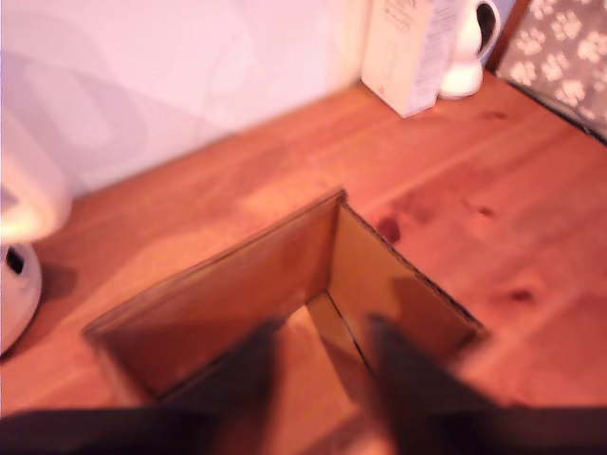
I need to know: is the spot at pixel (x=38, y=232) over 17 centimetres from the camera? yes
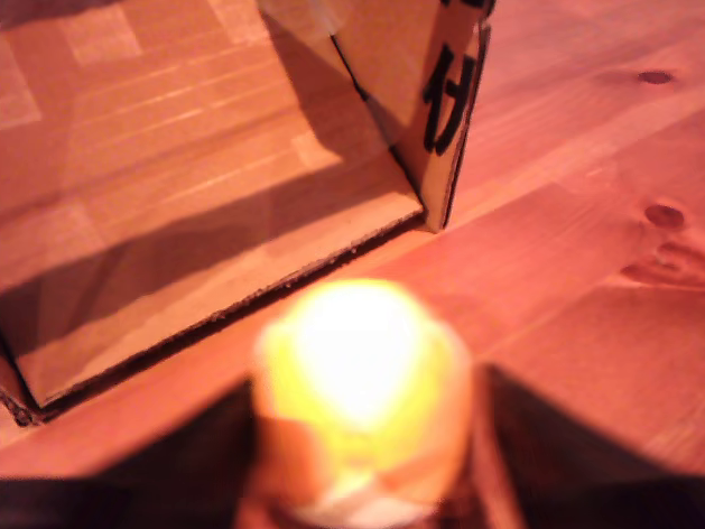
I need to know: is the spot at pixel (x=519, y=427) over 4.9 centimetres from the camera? yes
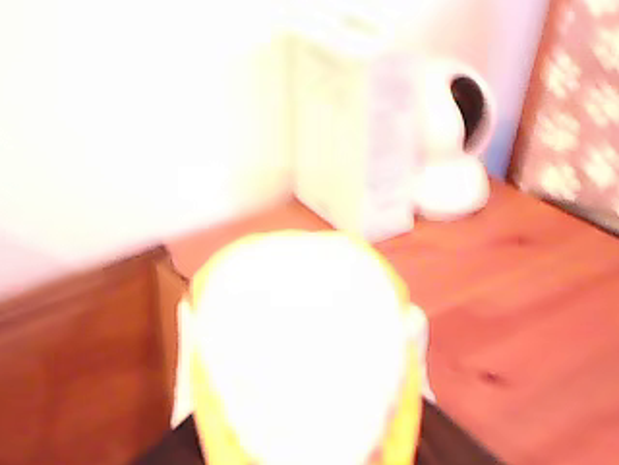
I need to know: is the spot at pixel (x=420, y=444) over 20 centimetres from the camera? no
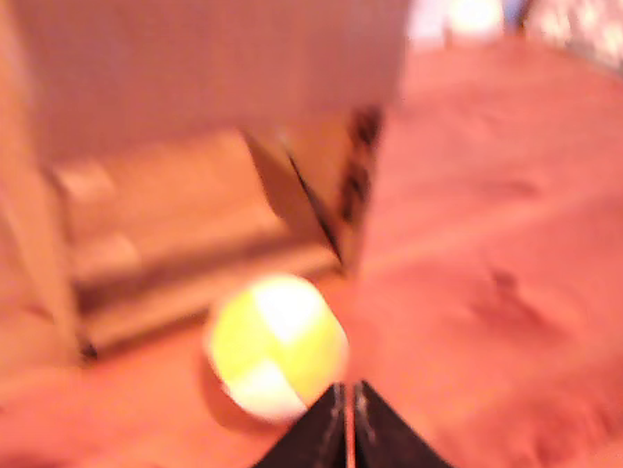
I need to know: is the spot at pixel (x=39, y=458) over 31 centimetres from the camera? no
